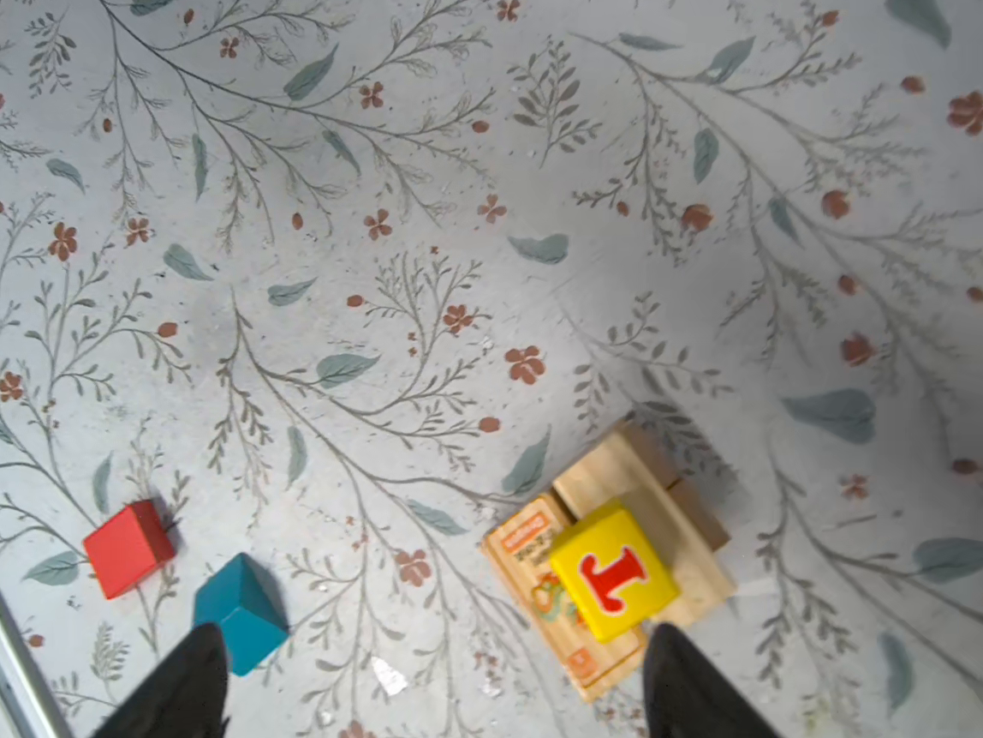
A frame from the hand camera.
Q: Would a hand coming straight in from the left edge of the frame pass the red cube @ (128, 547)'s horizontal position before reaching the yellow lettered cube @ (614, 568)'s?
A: yes
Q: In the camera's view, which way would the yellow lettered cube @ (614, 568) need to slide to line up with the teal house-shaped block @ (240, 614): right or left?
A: left
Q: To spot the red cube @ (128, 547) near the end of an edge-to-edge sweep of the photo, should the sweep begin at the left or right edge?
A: right
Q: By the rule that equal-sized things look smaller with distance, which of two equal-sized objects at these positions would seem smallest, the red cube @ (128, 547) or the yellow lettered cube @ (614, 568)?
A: the red cube
